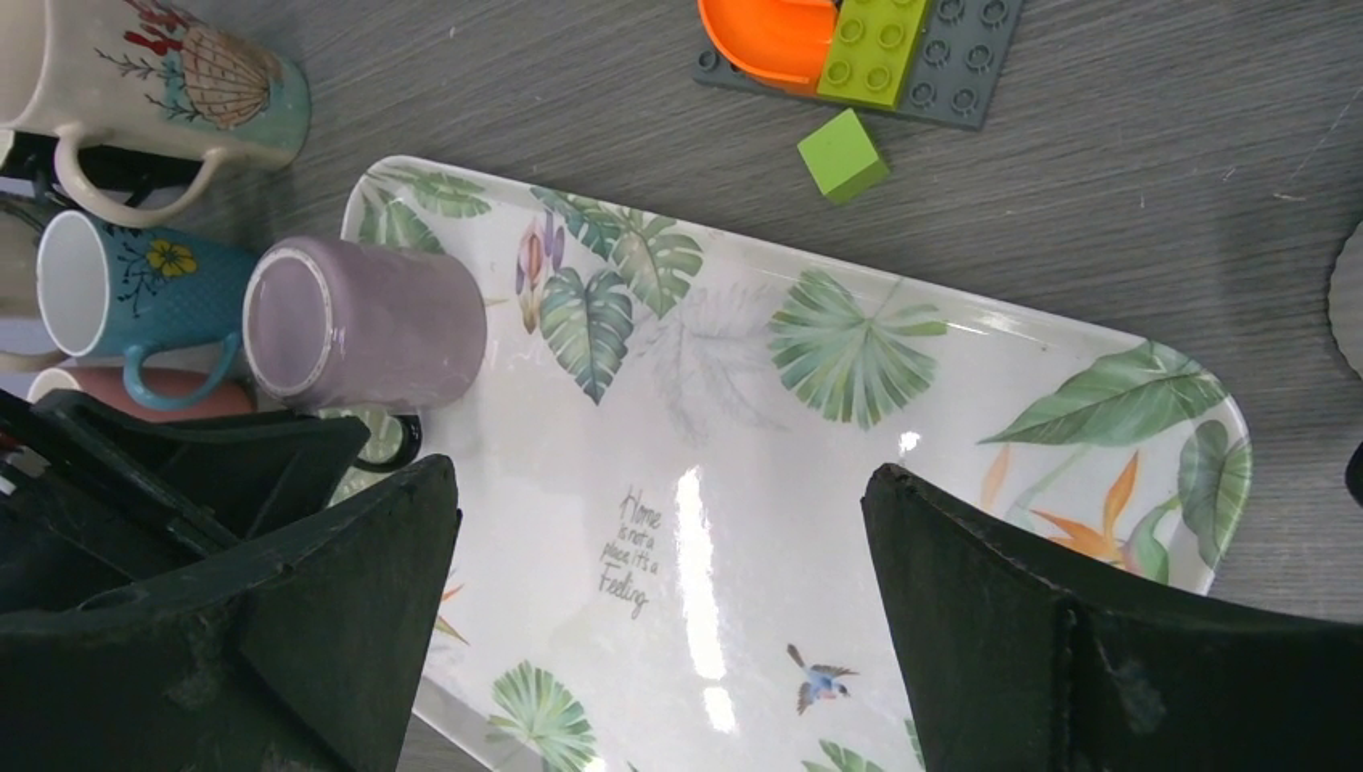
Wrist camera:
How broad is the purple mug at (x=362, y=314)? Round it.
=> Best guess: 3 in.
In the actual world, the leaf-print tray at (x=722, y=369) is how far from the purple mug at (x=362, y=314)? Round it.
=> approx 7 in
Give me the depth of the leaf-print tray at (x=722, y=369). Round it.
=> That's 12 in.
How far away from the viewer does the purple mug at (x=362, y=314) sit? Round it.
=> Around 13 in.
